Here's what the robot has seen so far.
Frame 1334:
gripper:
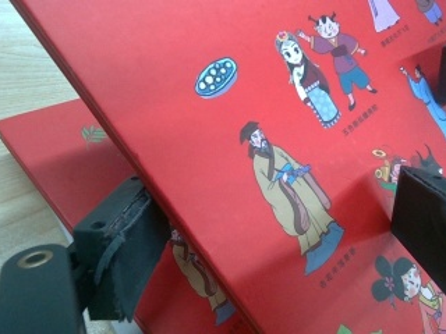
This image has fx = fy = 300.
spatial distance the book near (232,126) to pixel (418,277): 8.0 cm
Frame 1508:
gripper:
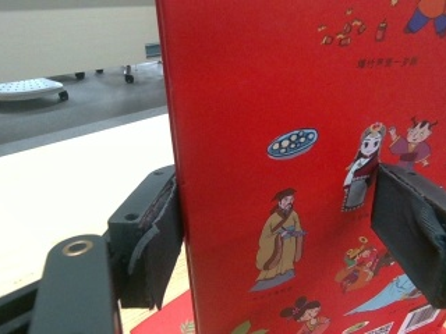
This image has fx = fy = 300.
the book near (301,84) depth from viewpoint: 7.7 cm
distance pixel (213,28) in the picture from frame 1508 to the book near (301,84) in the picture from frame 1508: 2.7 cm
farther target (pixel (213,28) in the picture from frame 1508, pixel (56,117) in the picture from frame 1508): pixel (56,117) in the picture from frame 1508
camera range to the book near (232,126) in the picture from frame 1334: 7.9 cm
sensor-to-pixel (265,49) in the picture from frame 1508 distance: 7.0 cm
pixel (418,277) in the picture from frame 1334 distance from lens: 9.4 cm
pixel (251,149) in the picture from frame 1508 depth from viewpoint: 8.2 cm
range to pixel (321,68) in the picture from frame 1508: 7.6 cm
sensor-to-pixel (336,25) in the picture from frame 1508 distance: 7.2 cm
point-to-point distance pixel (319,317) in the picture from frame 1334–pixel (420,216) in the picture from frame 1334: 3.9 cm
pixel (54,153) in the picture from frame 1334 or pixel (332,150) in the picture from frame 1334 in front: pixel (332,150) in the picture from frame 1334
